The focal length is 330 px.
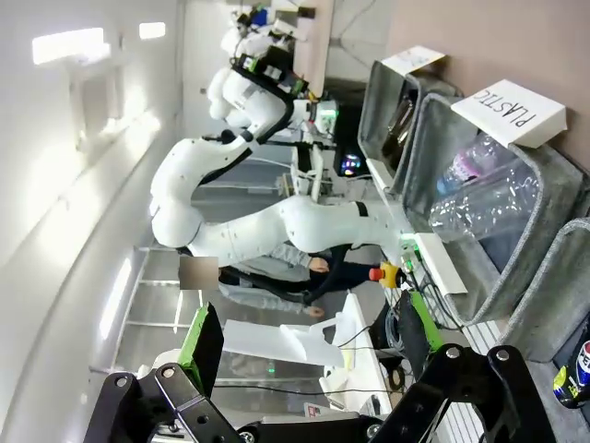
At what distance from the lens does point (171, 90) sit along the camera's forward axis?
4.316 meters

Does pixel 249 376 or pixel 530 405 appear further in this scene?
pixel 249 376

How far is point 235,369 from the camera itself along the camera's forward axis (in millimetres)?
2756

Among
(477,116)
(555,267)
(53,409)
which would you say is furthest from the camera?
(53,409)

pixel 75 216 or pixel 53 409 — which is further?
pixel 75 216

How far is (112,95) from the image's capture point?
8.567 ft

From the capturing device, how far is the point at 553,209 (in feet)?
0.829

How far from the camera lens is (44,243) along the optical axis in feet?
5.863

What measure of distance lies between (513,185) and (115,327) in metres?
3.066

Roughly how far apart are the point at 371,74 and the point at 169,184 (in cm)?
56.2

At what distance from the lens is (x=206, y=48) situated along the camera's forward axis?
4443 millimetres

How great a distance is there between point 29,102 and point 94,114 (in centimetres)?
84.4

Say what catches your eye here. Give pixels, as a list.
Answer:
- Pepsi can (572,373)

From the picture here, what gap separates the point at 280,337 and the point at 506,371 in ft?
3.488

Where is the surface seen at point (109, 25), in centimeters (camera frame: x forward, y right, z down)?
(234.5, -171.3, -186.9)

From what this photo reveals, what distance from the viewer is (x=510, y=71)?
373mm

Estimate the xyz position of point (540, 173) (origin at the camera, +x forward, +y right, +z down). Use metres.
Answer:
(0.247, 0.225, -0.050)

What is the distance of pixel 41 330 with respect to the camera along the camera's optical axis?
168.8 cm
